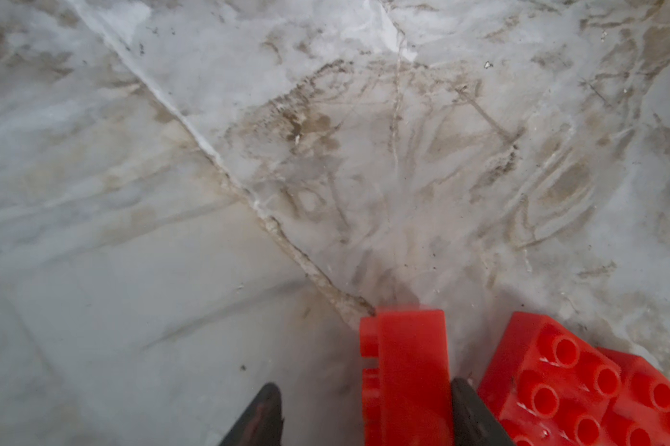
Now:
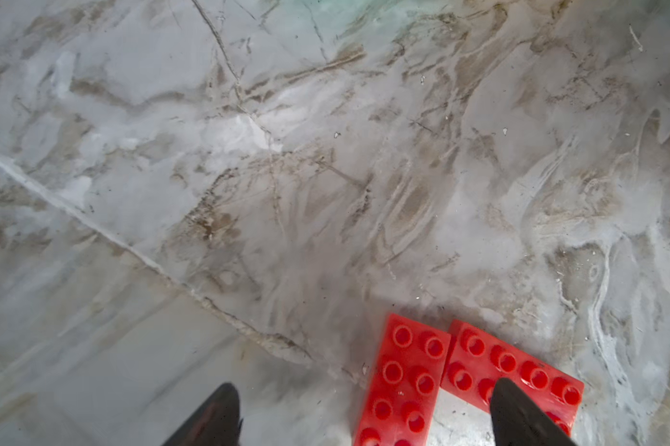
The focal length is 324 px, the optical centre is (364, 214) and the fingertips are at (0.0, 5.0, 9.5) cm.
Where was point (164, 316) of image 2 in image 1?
[207, 225]
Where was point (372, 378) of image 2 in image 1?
[500, 400]
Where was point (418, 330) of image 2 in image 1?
[579, 349]
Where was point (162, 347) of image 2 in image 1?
[194, 268]
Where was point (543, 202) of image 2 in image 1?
out of view
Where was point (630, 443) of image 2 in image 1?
out of view
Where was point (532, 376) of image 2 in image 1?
out of view
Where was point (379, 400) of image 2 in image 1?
[520, 437]
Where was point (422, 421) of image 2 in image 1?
out of view
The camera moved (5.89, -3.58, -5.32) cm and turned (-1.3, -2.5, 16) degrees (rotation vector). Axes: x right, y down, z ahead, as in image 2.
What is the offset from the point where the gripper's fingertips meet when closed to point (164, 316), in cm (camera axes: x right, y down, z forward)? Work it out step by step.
Match in image 1: (207, 225)
Lens distortion: small
With the camera's turn undone = (207, 225) rotated by (1.3, 2.5, -16) degrees = (232, 258)
Shift in x = 232 - 164 = 68 px
Pixels from centre = 232 - 364 = -132 px
Depth = (focal length * move right - pixels from centre * move ahead) / shift = (324 * 5.89 - (-132) * (-5.32)) / 68 = (1908.36 - 702.24) / 68 = 1206.12 / 68 = 17.7 cm
Right of the camera ≈ -10.9 cm
Down from the camera ≈ 5.3 cm
Offset = (right, down, depth) - fingertips = (-10.9, 5.3, 17.7) - (0.0, 5.0, 9.5) = (-10.9, 0.3, 8.2) cm
If I closed now, would that point be between the fingertips? no
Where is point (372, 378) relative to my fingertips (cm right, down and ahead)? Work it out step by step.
Match in image 1: (500, 400)
Lens distortion: small
With the camera's turn undone = (500, 400) rotated by (1.3, 2.5, -16) degrees = (561, 348)
Shift in x = 561 - 372 = 189 px
Pixels from centre = 561 - 364 = 197 px
Depth = (focal length * move right - pixels from centre * move ahead) / shift = (324 * 5.89 - 197 * (-5.32)) / 189 = (1908.36 - (-1048.04)) / 189 = 2956.4 / 189 = 15.6 cm
Right of the camera ≈ 0.4 cm
Down from the camera ≈ 7.5 cm
Offset = (right, down, depth) - fingertips = (0.4, 7.5, 15.6) - (0.0, 5.0, 9.5) = (0.4, 2.5, 6.1) cm
If I closed now, would that point be between the fingertips? no
